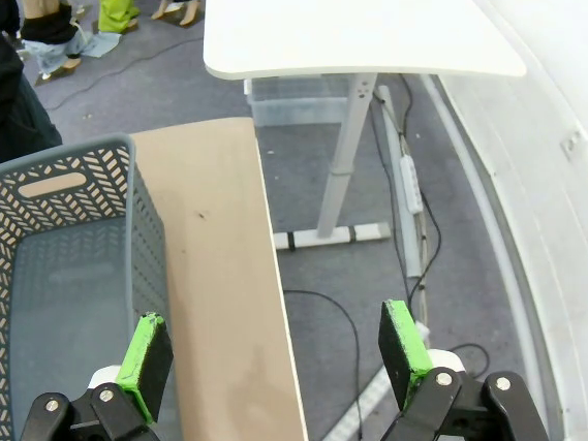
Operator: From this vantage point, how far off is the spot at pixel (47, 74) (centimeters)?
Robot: 150.6
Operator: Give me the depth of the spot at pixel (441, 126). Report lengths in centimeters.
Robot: 151.1
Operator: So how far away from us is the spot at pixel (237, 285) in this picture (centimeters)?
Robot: 39.3
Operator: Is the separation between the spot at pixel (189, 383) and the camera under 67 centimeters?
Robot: yes
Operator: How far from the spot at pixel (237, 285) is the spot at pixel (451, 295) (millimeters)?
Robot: 930
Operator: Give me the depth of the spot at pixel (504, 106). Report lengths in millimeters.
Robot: 1091
